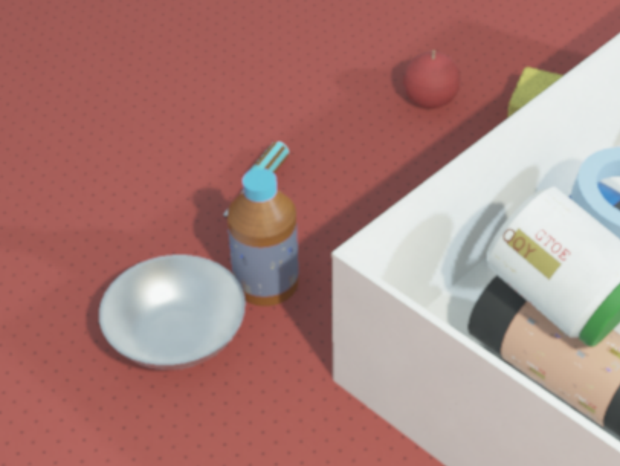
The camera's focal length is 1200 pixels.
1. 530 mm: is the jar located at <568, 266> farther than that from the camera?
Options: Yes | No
Yes
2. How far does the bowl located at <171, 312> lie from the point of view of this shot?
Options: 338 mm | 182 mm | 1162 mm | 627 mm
1162 mm
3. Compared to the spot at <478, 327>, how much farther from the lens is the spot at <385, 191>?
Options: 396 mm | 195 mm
195 mm
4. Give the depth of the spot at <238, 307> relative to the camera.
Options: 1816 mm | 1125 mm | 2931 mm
1125 mm
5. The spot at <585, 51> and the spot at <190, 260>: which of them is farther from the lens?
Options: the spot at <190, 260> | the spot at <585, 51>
the spot at <585, 51>
